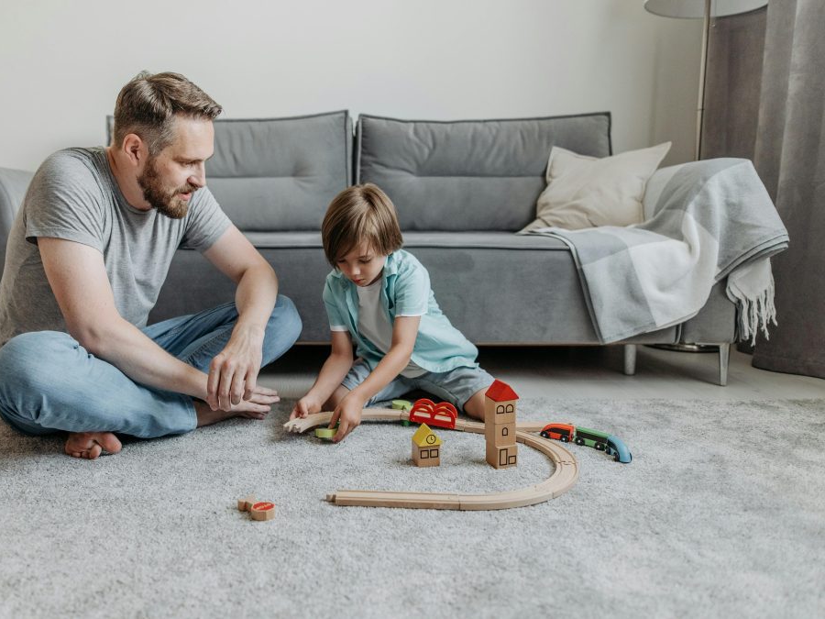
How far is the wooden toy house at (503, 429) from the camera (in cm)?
124.9
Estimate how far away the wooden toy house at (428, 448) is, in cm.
126.7
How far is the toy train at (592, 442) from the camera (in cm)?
135.7
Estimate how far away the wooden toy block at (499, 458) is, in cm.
126.2
